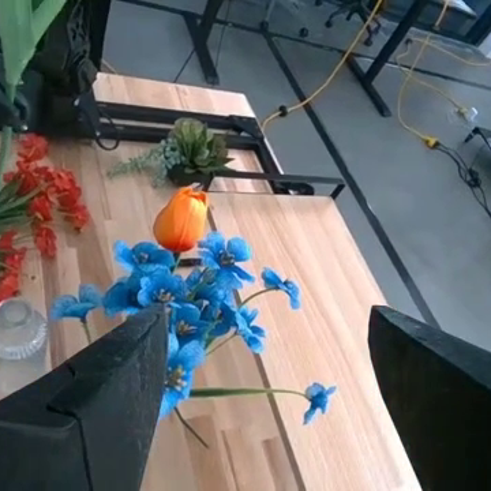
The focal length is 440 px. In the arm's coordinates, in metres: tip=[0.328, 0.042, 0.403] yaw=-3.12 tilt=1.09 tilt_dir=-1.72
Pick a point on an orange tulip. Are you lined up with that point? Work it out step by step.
Orange tulip: pixel (180, 220)
Where the gripper would land if lowered vertically: below the picture
Offset right in the picture ~ -0.008 m
Offset up in the picture ~ 0.138 m
Picture right, in the arm's axes = (cos(yaw), sin(yaw)) = (cos(-3.12), sin(-3.12)) = (-1.000, -0.022)
Picture up, in the arm's axes = (-sin(yaw), cos(yaw)) = (0.022, -1.000)
Move = offset right * picture right + offset up * picture up = -0.008 * (-1.000, -0.022) + 0.138 * (0.022, -1.000) = (0.011, -0.138) m
New position = tip + move = (0.328, 0.042) + (0.011, -0.138) = (0.339, -0.096) m
Length of the move = sqrt(0.011**2 + (-0.138)**2) = 0.138 m
Lined up (within 0.02 m)? 0.138 >= 0.02, so no
